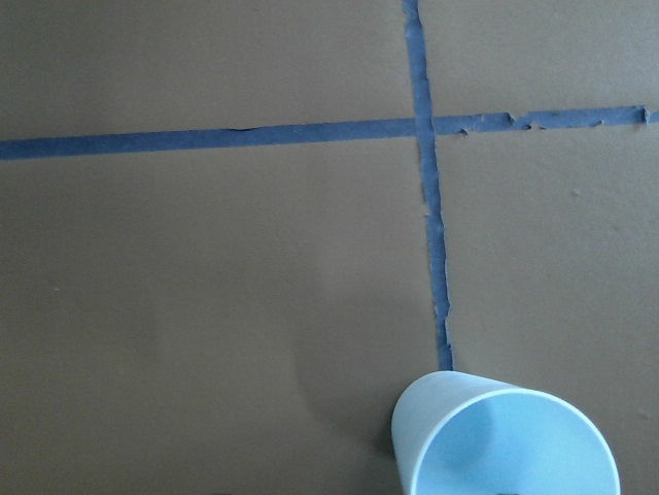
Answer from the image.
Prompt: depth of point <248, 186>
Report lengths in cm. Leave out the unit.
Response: 24.8

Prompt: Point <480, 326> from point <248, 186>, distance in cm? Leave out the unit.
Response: 14.2

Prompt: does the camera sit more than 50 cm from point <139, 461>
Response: No.

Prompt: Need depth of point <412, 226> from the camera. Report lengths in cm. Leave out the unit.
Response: 25.3

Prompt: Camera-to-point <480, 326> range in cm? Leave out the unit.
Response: 25.3

